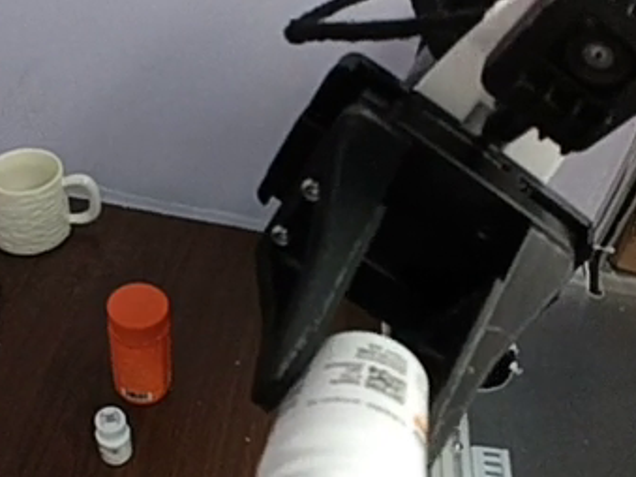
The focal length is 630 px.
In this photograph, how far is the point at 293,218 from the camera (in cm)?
19.2

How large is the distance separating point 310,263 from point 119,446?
1.332ft

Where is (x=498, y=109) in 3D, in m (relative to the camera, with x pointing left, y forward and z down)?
(-0.051, 0.174, -0.037)

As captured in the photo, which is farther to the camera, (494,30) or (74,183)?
(74,183)

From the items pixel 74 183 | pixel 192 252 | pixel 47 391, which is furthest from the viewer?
pixel 192 252

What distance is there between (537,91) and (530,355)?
593mm

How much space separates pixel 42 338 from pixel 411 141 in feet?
1.74

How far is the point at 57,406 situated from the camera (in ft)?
1.75

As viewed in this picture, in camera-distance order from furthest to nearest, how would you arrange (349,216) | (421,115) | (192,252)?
(192,252)
(421,115)
(349,216)

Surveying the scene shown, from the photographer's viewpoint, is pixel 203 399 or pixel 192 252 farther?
pixel 192 252

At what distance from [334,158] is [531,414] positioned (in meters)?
0.54

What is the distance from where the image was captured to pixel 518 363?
0.67 metres

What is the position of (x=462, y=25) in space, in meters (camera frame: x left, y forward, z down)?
(-0.053, 0.221, -0.079)

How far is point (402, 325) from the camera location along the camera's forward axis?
216 millimetres

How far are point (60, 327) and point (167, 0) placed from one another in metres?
0.37

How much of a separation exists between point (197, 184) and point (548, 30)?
2.346ft

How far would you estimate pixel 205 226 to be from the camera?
76.4 cm

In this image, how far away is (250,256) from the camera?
73.7 centimetres

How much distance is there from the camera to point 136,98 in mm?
745

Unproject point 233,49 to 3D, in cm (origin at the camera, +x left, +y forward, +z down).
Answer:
(9.7, 69.8, -21.5)

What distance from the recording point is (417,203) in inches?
7.42

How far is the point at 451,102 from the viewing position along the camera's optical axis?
0.18 meters

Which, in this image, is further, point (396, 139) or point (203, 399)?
point (203, 399)
